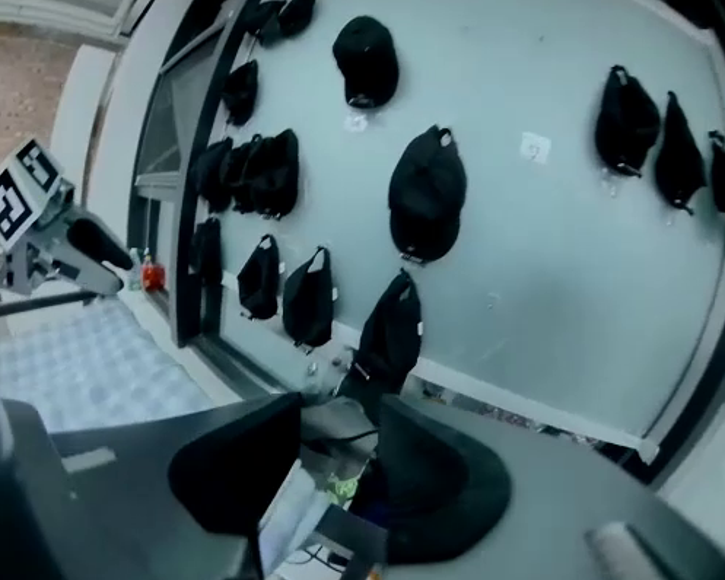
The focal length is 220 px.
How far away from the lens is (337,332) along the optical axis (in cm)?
56.6

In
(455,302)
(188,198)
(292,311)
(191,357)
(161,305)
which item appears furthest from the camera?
(161,305)

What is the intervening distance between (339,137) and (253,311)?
21.32 inches

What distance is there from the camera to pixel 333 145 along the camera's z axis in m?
0.500

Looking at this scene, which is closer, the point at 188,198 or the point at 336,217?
the point at 336,217

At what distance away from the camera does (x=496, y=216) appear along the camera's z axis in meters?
0.399

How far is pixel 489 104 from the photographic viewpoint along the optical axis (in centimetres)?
35.4

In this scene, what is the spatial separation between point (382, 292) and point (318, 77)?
2.083ft

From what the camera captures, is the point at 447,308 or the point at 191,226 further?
the point at 191,226

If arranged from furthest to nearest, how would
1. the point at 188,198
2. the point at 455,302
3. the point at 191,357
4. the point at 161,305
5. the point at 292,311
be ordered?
the point at 161,305 → the point at 191,357 → the point at 188,198 → the point at 292,311 → the point at 455,302

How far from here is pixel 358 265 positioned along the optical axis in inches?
20.67

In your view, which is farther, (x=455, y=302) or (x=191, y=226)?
(x=191, y=226)

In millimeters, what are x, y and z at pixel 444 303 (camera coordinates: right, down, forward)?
(174, 30, 464)

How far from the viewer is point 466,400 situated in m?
0.463

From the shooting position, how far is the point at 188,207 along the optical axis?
2.120 feet

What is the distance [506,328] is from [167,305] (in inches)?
59.63

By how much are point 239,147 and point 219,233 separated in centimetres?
31.8

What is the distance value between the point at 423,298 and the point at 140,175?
1.751 m

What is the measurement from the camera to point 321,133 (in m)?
0.505

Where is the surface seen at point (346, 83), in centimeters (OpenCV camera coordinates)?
(-2.5, -50.0, 41.7)

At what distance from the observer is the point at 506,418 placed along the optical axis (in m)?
0.432

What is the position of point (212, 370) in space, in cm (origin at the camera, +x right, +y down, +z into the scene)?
(-60.5, 33.9, 75.8)

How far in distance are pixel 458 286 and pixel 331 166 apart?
414 millimetres
